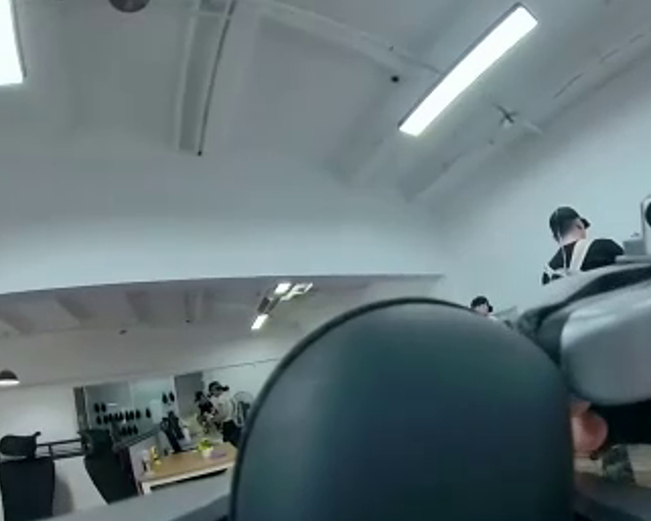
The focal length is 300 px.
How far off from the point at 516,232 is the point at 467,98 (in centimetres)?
142.8

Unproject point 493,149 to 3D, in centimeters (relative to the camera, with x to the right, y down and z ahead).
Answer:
(169.0, -124.2, 286.5)

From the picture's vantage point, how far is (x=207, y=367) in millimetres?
4884

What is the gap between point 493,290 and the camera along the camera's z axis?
119.11 inches

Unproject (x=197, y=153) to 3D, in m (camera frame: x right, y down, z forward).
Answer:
(-1.204, -1.014, 2.881)

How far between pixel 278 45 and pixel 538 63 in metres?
2.104

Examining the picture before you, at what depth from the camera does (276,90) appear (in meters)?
2.563

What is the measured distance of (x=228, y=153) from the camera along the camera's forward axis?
304.3 centimetres

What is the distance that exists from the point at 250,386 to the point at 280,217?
130.47 inches

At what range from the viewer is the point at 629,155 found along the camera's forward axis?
1.773m

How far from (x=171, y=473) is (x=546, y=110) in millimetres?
4517

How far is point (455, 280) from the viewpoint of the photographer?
3536 mm

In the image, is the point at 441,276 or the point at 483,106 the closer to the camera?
the point at 483,106

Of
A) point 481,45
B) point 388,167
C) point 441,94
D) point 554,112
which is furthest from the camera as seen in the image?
point 388,167

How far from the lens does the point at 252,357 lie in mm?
5221

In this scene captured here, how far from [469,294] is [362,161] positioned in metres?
1.960

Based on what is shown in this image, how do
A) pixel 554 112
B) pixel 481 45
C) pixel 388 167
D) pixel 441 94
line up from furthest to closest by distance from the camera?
pixel 388 167, pixel 554 112, pixel 441 94, pixel 481 45

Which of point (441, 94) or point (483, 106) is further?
point (483, 106)

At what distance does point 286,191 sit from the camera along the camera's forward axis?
3149mm

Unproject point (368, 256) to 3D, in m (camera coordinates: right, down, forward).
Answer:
(0.441, -0.048, 3.220)

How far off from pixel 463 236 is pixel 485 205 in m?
0.468

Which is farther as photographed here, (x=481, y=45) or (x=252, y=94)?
(x=252, y=94)

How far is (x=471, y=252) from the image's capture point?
10.952 feet
